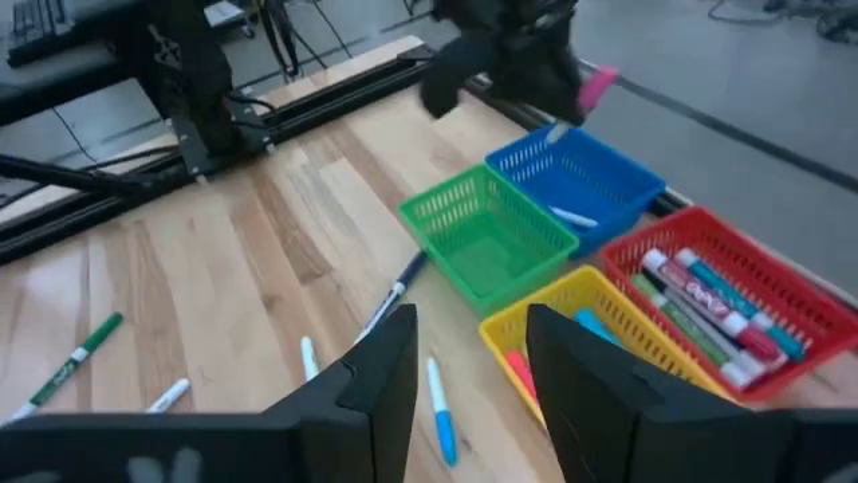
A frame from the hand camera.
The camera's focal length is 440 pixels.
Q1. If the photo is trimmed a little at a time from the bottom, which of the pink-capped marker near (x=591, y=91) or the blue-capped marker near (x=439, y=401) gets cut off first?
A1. the blue-capped marker

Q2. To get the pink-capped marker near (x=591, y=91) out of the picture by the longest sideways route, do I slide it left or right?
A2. left

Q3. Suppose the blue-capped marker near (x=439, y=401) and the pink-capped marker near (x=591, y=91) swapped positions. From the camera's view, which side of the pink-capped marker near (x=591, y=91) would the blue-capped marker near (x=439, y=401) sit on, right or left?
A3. right

